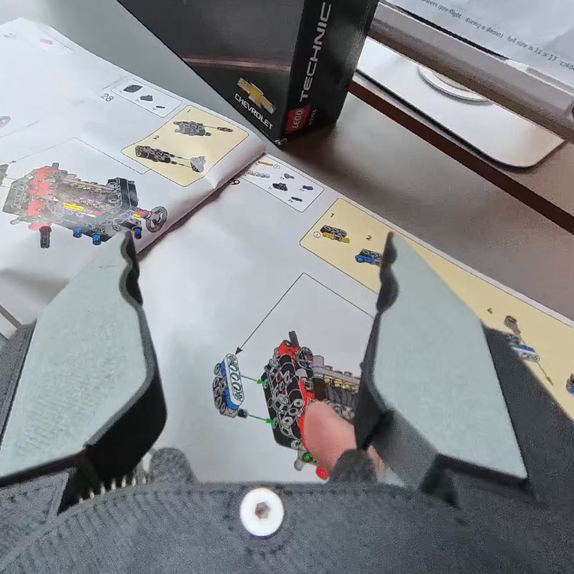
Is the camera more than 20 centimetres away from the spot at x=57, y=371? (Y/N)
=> N.
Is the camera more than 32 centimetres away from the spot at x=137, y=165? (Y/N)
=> N.
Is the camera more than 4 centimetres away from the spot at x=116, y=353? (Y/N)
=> Y.
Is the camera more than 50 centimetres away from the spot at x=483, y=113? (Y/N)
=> N.
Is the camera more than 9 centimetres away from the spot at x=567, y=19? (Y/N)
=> Y.
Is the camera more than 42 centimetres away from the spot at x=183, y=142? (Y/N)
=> N.
